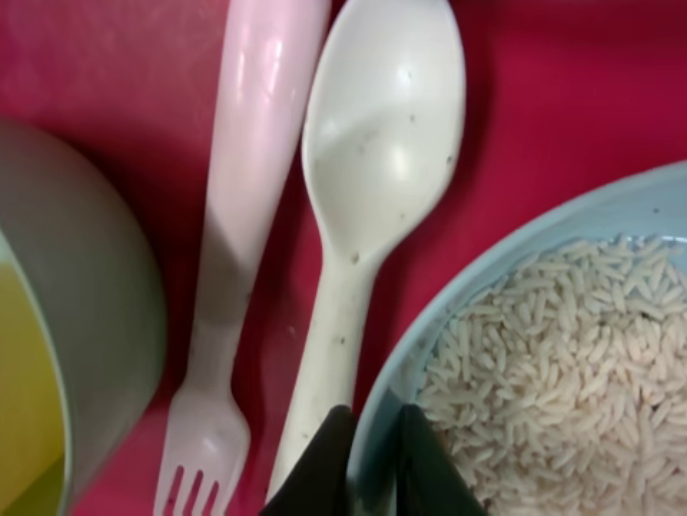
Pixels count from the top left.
Query: What is the depth value of the white spoon seen at column 365, row 187?
Options: 139 mm | 99 mm | 197 mm
Result: 99 mm
Query: Is point column 215, row 134 more than 49 mm from where the picture was taken?
Options: No | Yes
Result: Yes
Query: What is the depth value of point column 619, row 43?
Options: 53 mm | 86 mm | 141 mm
Result: 86 mm
Query: Quick check: how far is point column 258, row 268 from the pale blue bowl seen at column 607, row 215?
Options: 126 mm | 78 mm
Result: 78 mm
Query: Please report the distance between the lens and the pale blue bowl seen at column 607, row 215.
Options: 847 mm | 397 mm | 186 mm | 87 mm
Result: 87 mm
Query: What's the z-distance of point column 99, row 392 from the camera?
Options: 50 mm | 95 mm
Result: 95 mm
